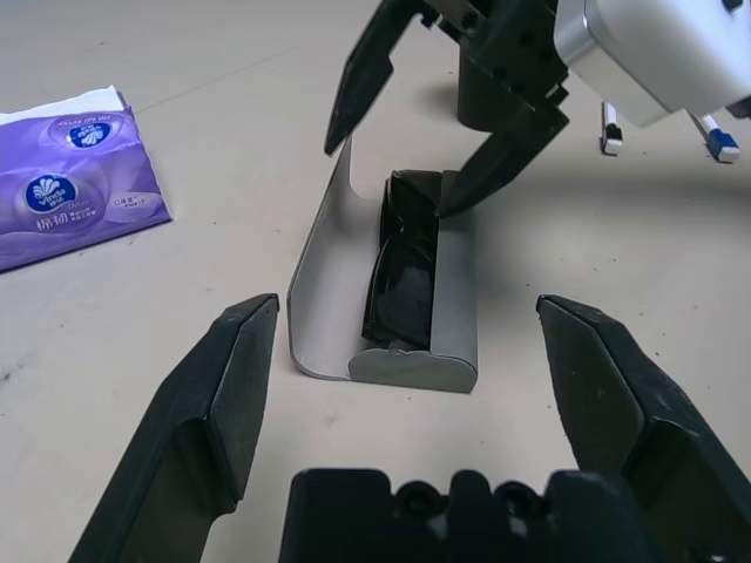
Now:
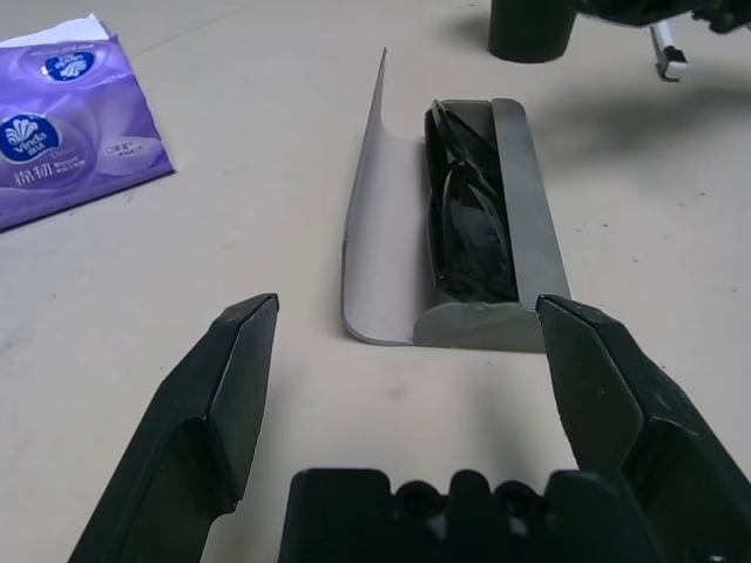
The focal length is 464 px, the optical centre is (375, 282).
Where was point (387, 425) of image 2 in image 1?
[319, 444]
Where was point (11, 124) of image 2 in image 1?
[37, 183]
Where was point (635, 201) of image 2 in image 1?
[555, 264]
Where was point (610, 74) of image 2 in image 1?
[558, 146]
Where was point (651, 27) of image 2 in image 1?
[602, 104]
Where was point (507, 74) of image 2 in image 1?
[469, 142]
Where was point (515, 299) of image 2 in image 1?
[426, 348]
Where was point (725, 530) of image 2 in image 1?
on the gripper
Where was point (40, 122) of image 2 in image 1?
[61, 181]
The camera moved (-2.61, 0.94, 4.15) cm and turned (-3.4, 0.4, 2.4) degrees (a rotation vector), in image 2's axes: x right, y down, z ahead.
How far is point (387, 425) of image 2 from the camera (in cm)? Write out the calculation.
Match in image 1: (319, 444)
Lens distortion: small
Without the rotation = (319, 444) rotated by (3.4, -0.4, -2.4) degrees = (323, 416)
Parallax in x = 323 − 387 = -64 px
Pixels from centre = 323 − 375 = -52 px
Depth = (focal length × move right − pixels from centre × move ahead) / parallax = (464 × (-2.61) − (-52) × 4.15) / (-64) = (-1211.04 − (-215.8)) / (-64) = -995.24 / (-64) = 15.6 cm
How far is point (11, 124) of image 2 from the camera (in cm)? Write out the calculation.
Match in image 1: (37, 183)
Lens distortion: small
Without the rotation = (37, 183) rotated by (3.4, -0.4, -2.4) degrees = (23, 168)
Parallax in y = 168 − 124 = 44 px
Pixels from centre = 168 − 282 = -114 px
Depth = (focal length × move down − pixels from centre × move ahead) / parallax = (464 × 0.94 − (-114) × 4.15) / 44 = (436.16 − (-473.1)) / 44 = 909.26 / 44 = 20.7 cm
